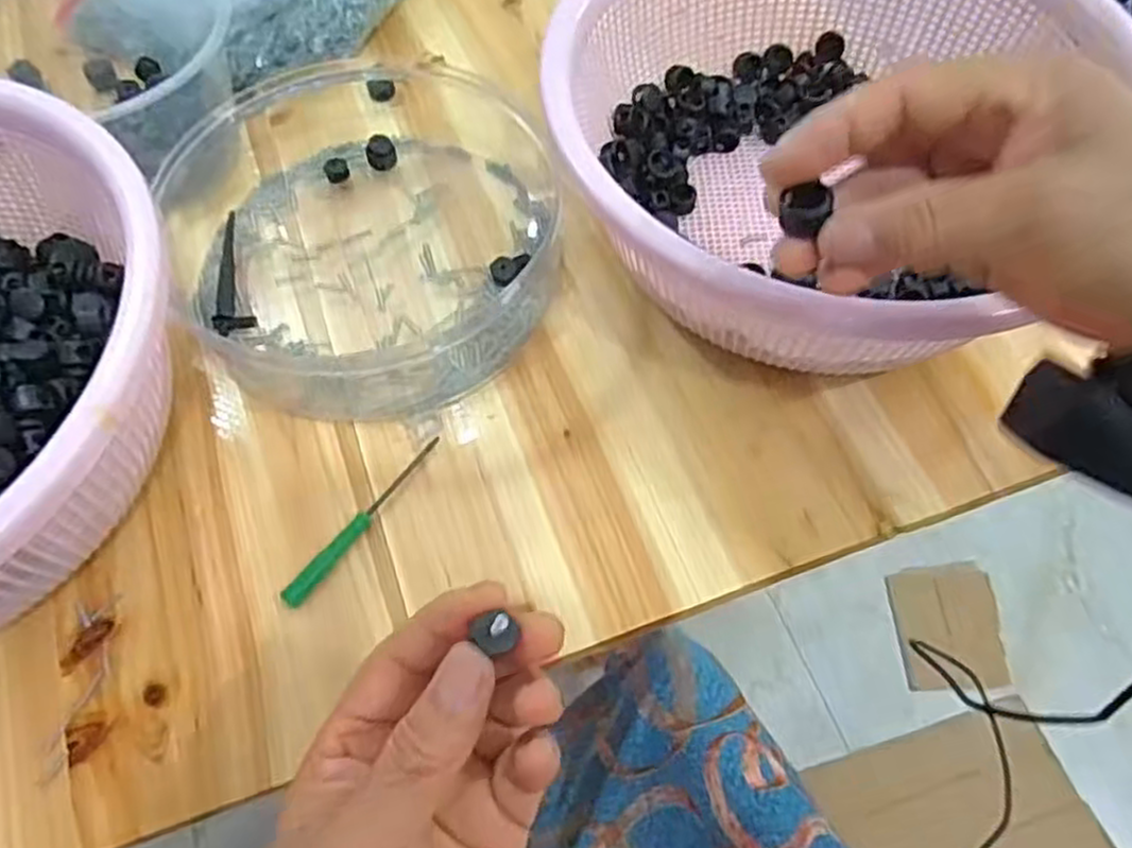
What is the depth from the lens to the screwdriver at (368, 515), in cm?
36.6
